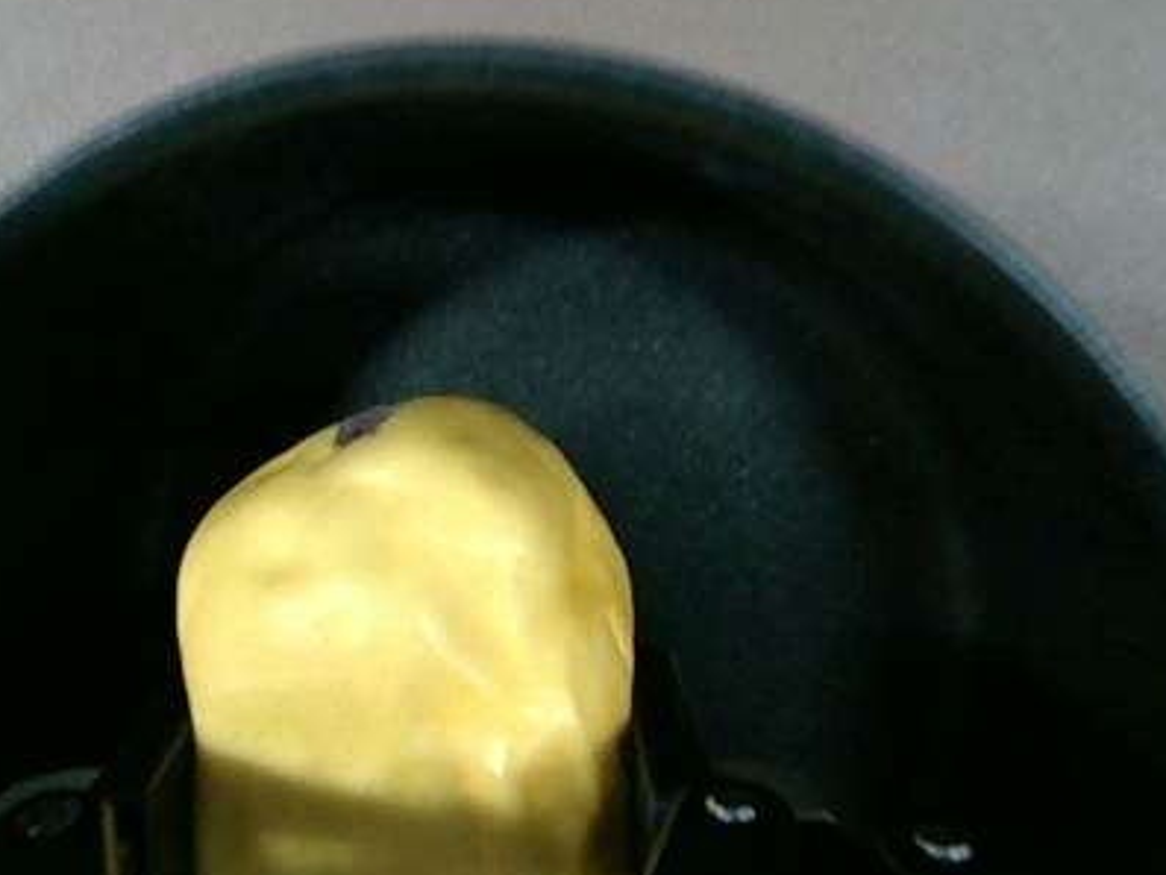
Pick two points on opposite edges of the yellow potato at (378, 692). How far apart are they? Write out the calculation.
Physical size ≈ 5.2 cm
Endpoints: (186, 692), (632, 692)
Apparent size = 632 - 186 = 446 px
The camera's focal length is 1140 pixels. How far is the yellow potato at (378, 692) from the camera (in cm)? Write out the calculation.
Depth = focal length * physical size / apparent size = 1140 * 5.2 / 446 = 13.3 cm
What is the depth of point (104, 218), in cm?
13.7
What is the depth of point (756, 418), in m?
0.188
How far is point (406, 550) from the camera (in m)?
0.127
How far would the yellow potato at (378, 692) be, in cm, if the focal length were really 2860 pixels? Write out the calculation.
Depth = focal length * physical size / apparent size = 2860 * 5.2 / 446 = 33.3 cm
